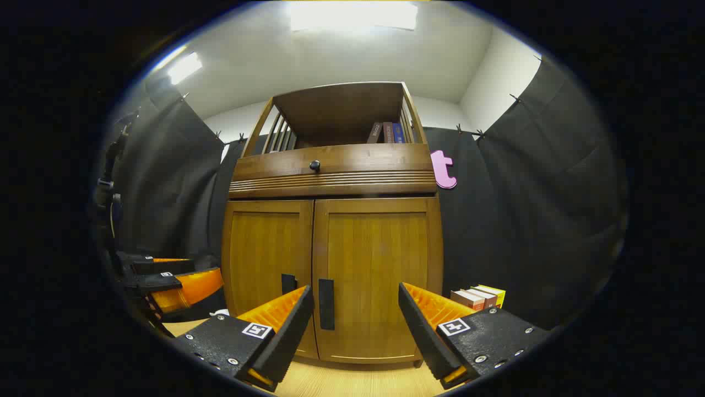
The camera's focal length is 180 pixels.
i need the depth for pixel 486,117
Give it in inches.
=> 49.8 inches
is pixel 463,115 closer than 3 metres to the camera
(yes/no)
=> Yes
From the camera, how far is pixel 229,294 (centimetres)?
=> 35.4 centimetres
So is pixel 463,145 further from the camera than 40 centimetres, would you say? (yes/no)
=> Yes
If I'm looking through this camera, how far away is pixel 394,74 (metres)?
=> 1.500 metres
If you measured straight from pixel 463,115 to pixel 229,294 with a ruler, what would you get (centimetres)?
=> 272.0 centimetres
